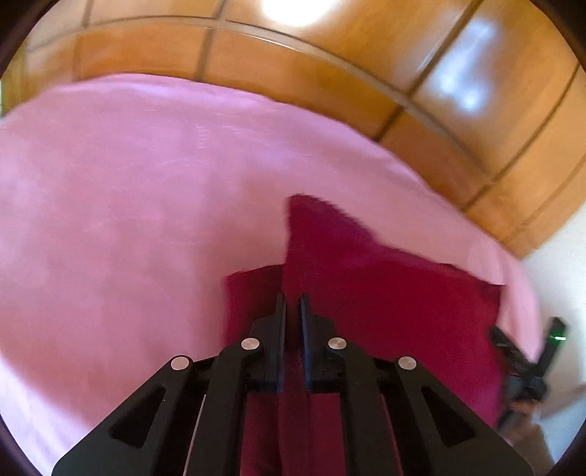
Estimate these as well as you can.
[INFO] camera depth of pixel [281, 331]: 8 cm
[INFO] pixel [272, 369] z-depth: 6 cm
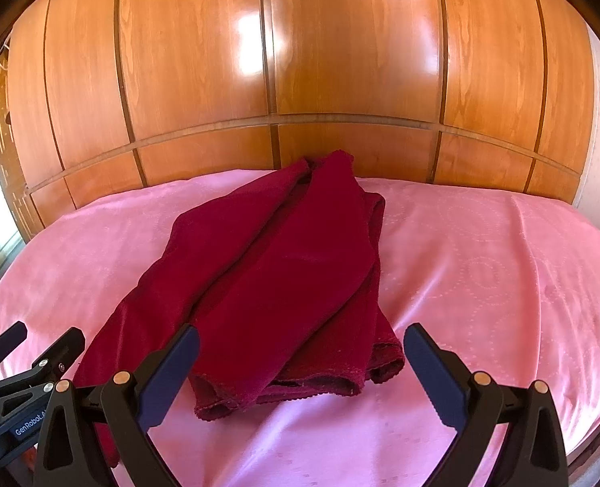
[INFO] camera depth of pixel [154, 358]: 7 cm
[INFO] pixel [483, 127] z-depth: 41 cm
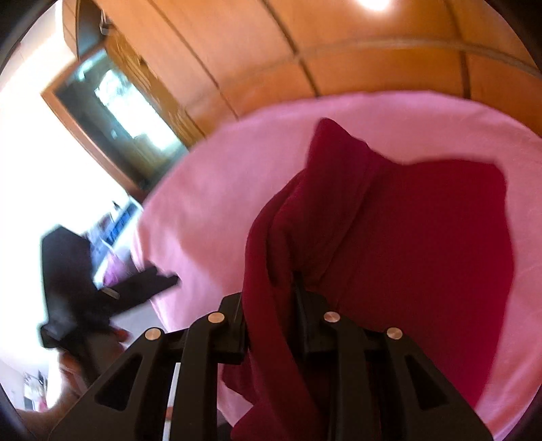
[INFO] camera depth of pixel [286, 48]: 36 cm
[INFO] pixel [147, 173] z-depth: 290 cm
